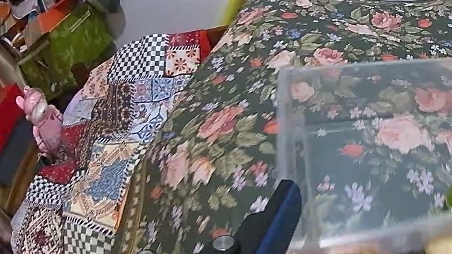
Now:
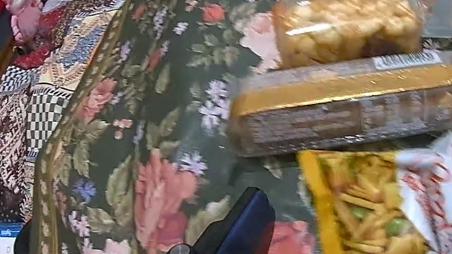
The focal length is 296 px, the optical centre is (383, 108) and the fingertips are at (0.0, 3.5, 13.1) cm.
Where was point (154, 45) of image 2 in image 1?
[178, 244]
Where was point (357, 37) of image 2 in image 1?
out of view
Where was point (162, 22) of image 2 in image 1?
[179, 223]
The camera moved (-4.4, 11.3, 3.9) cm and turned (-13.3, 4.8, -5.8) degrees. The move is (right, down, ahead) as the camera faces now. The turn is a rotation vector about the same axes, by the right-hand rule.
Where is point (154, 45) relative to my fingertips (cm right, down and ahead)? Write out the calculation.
Same point in image 1: (178, 244)
Lens distortion: too large to triangulate
Depth by eye ≈ 18.4 cm
Right of the camera ≈ -18.7 cm
Down from the camera ≈ -5.2 cm
From the fingertips = (right, down, depth) - fingertips = (-18.7, -5.2, 18.4) - (0.0, 3.5, 13.1) = (-18.7, -8.7, 5.3) cm
Between the fingers? no
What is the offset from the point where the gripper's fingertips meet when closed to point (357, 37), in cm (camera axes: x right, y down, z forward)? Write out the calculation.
Same point in image 1: out of view, so can't triangulate
Depth by eye ≈ 13.8 cm
Right of the camera = (x - centre x) * depth / focal length = (357 - 383) * 13.8 / 296 = -1.2 cm
Down from the camera = (y - centre y) * depth / focal length = (37 - 108) * 13.8 / 296 = -3.3 cm
From the fingertips = (right, down, depth) - fingertips = (-1.2, -3.3, 13.8) - (0.0, 3.5, 13.1) = (-1.2, -6.8, 0.7) cm
Between the fingers? no
